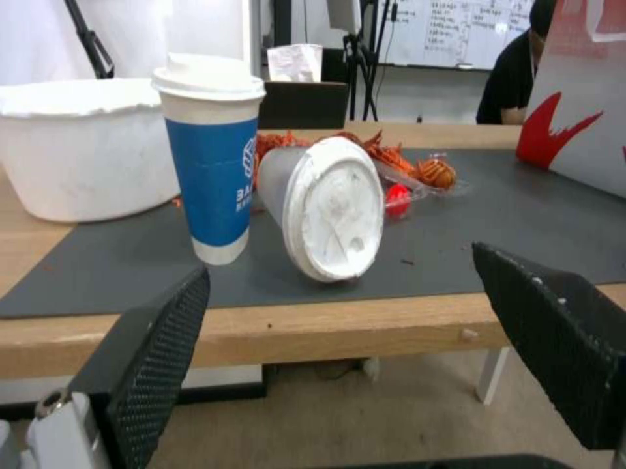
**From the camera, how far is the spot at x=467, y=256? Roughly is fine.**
From where the picture was taken, the spot at x=467, y=256 is about 30 centimeters away.

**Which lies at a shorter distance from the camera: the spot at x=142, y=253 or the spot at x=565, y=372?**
Between the spot at x=142, y=253 and the spot at x=565, y=372, the one more in the foreground is the spot at x=565, y=372.

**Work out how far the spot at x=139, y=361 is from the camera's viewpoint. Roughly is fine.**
From where the picture was taken, the spot at x=139, y=361 is about 8 centimeters away.

